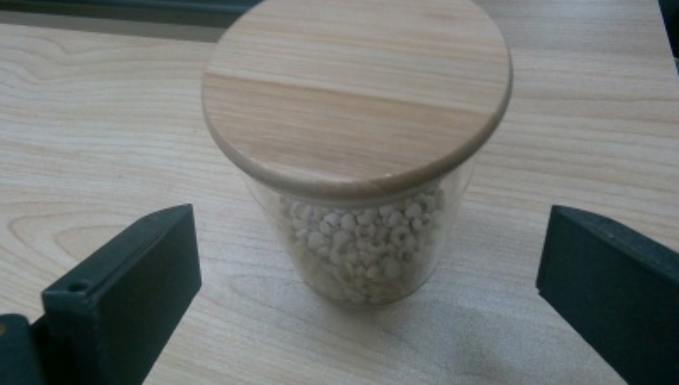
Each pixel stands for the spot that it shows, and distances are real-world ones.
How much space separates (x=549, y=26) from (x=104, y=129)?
25.0 centimetres

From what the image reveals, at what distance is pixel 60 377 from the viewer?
0.057 m

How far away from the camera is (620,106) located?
0.562ft

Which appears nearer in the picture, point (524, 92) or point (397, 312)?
point (397, 312)

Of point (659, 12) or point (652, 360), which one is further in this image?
point (659, 12)

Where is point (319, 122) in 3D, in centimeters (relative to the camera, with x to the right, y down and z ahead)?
(-0.4, -1.3, 7.0)

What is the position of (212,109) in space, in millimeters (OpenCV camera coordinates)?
(-26, -17, 74)

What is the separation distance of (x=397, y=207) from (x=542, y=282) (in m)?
0.047

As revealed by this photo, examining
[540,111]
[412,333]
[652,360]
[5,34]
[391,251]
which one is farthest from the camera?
[5,34]

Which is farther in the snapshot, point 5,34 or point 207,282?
point 5,34

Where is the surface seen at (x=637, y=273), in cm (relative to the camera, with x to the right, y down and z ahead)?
(5.4, 1.5, 6.7)

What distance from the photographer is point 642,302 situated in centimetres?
6.6

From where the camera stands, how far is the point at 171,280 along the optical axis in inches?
3.12

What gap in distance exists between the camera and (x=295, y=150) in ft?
0.221

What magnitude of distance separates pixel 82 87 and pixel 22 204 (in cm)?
7.9

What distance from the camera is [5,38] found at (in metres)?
0.251

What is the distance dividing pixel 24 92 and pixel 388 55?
247mm

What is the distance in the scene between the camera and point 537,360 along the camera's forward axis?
0.398 feet

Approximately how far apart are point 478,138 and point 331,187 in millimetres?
28

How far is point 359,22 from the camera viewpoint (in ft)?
0.276

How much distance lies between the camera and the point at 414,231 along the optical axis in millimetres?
86

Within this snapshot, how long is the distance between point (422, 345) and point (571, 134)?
11.6cm

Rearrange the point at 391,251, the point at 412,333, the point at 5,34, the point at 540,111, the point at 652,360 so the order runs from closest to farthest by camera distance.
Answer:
the point at 652,360 → the point at 391,251 → the point at 412,333 → the point at 540,111 → the point at 5,34
